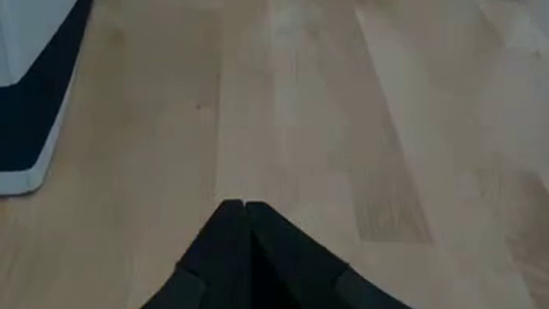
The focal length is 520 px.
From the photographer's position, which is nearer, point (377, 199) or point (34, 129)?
point (34, 129)

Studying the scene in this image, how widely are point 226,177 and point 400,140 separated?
13.1 cm

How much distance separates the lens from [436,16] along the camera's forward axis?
527mm

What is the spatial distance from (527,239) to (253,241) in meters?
0.28

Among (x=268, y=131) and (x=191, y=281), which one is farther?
(x=268, y=131)

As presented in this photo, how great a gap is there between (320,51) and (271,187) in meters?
0.17

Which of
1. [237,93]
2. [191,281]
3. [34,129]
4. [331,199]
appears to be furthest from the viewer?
[237,93]

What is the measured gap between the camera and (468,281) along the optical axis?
297 millimetres

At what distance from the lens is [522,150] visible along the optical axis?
0.39 m

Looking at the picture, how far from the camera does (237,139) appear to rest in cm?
36.1

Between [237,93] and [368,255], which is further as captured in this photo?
[237,93]

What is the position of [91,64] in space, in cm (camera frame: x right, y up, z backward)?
(-15.2, 7.5, -40.9)

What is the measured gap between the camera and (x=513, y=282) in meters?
0.30

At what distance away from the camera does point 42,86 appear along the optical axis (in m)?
0.28

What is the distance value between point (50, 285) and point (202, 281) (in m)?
0.22

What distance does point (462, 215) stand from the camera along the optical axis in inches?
13.14

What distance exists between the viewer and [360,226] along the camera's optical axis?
12.47 inches

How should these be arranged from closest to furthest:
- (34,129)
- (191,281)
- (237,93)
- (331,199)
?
(191,281) → (34,129) → (331,199) → (237,93)

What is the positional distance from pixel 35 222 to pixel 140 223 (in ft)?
0.20

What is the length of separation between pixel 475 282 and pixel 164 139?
0.21m

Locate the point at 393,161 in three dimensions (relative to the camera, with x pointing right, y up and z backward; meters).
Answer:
(0.079, -0.004, -0.363)

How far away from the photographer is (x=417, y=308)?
11.06 inches

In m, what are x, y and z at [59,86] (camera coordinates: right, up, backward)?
(-0.140, 0.044, -0.319)
